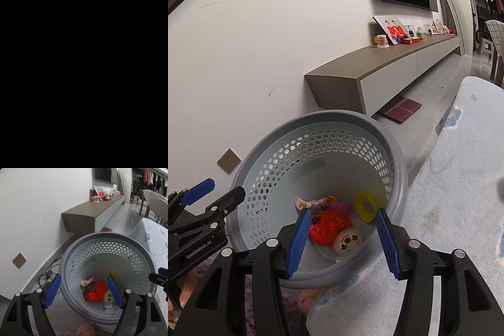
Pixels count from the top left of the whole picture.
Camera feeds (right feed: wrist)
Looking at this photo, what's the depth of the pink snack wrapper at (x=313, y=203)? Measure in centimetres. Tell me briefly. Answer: Its depth is about 37.8 centimeters.
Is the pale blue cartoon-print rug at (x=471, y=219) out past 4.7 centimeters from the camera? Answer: yes
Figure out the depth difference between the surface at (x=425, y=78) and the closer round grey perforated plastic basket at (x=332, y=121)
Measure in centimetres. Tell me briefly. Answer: That's about 83.4 centimeters.
